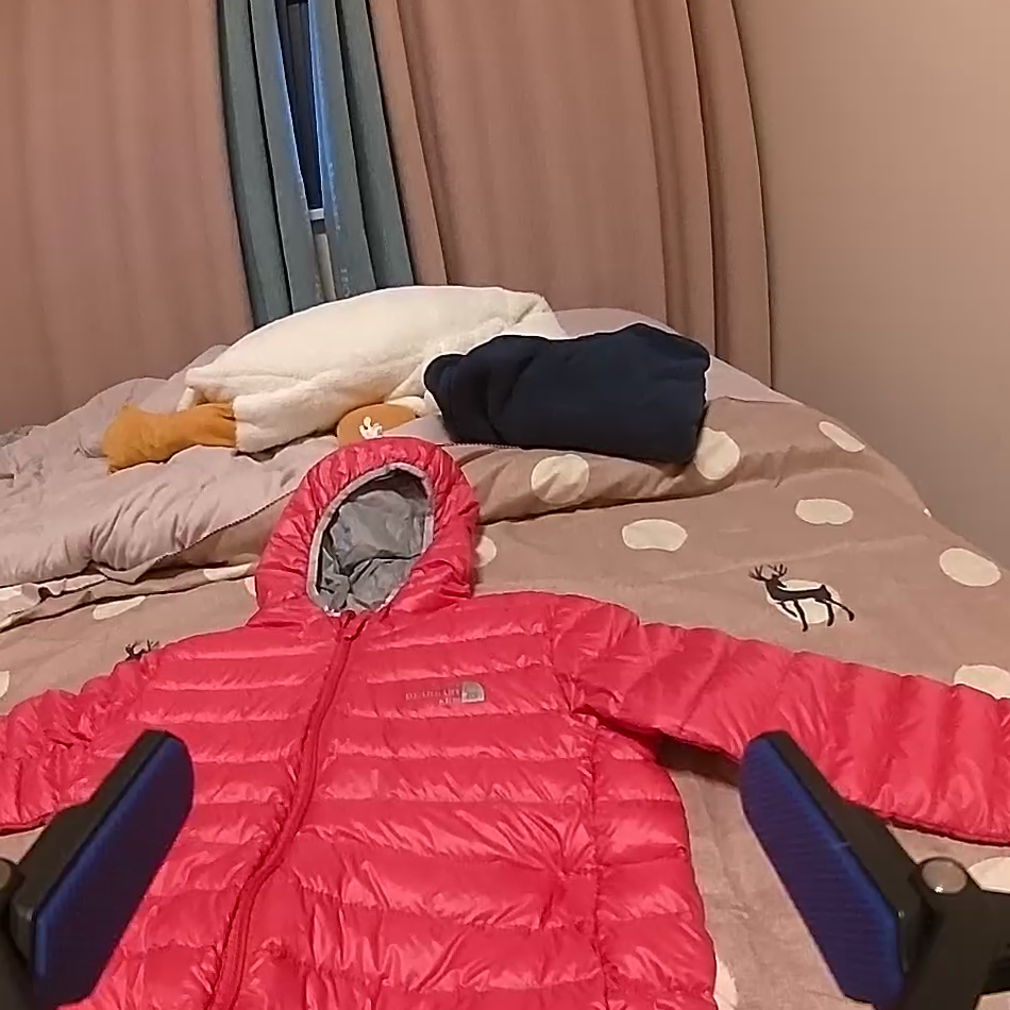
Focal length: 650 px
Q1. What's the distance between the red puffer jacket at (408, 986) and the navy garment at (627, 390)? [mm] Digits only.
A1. 591

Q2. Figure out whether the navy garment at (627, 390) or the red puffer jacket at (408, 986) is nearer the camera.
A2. red puffer jacket

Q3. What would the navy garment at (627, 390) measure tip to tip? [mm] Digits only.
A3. 307

